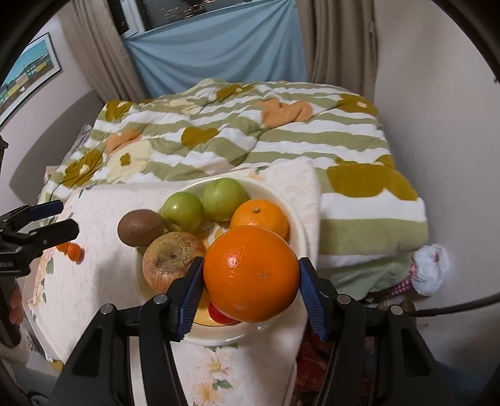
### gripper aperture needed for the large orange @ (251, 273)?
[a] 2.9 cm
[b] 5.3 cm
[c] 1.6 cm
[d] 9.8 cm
b

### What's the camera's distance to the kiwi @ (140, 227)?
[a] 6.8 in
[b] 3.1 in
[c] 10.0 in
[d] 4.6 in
a

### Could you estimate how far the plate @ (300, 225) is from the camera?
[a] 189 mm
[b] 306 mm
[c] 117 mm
a

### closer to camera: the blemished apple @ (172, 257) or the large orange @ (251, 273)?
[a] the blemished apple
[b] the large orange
b

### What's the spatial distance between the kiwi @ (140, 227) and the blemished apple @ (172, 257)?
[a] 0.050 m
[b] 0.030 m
a

